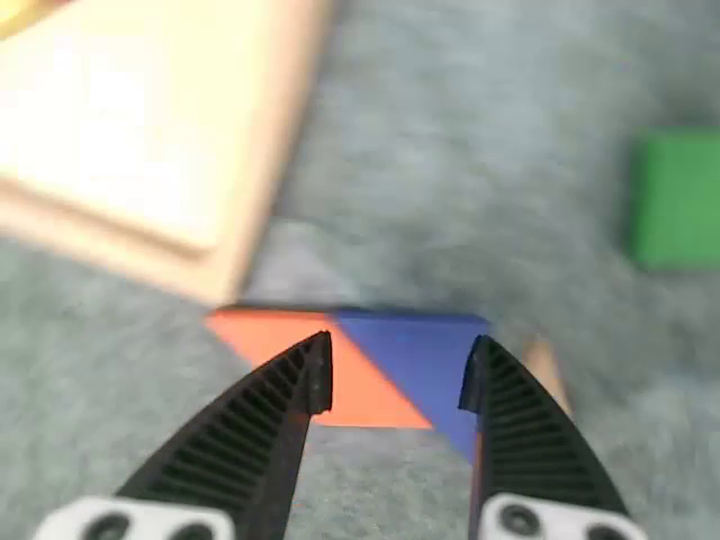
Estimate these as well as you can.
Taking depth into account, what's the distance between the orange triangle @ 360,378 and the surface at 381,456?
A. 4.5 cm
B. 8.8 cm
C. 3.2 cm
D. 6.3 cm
C

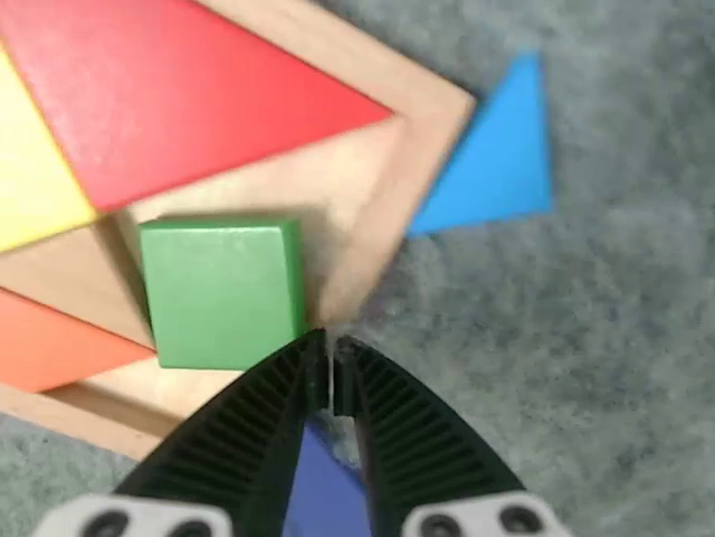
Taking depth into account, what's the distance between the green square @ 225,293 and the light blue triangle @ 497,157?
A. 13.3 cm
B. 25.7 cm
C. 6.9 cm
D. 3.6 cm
C

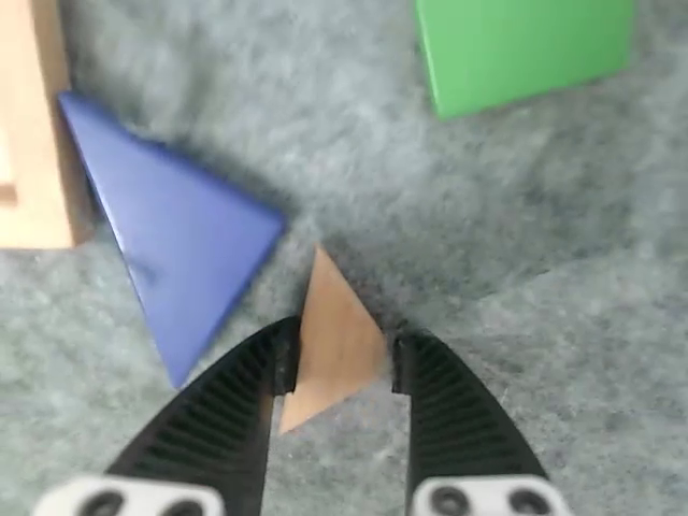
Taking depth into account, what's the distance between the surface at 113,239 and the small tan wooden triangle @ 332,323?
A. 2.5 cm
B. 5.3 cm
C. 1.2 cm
B

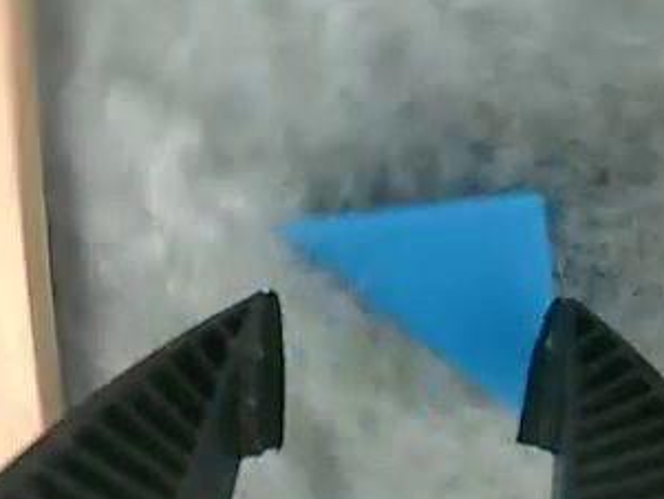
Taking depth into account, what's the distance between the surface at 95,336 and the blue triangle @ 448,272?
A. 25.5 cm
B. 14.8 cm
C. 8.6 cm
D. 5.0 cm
D

